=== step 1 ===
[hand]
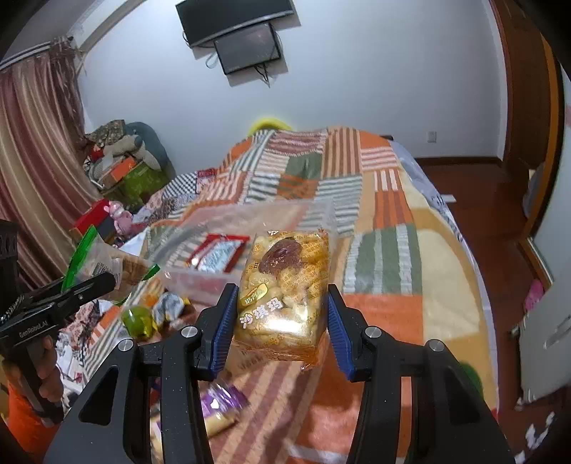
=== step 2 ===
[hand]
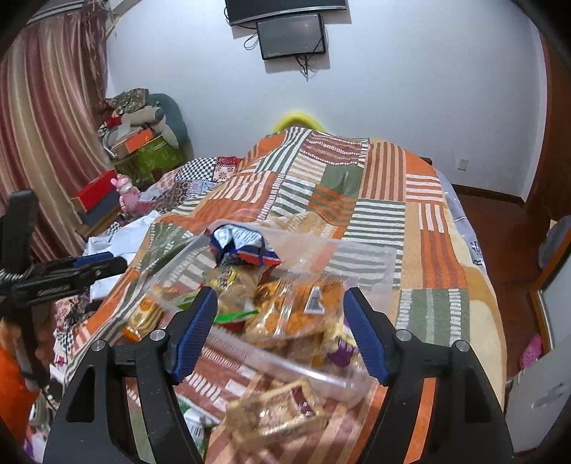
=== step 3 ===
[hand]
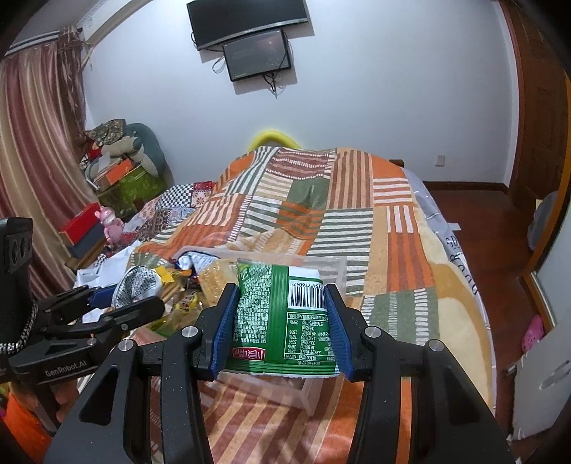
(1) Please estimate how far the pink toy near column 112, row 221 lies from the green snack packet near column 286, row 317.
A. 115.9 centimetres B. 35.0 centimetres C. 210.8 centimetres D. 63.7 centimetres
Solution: A
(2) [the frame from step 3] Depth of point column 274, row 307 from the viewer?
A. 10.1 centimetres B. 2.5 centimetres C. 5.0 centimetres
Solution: A
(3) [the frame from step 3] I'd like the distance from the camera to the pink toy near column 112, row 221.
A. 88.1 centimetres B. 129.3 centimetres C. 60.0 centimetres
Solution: A
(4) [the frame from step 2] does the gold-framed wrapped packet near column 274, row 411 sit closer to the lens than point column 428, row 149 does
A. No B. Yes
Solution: B
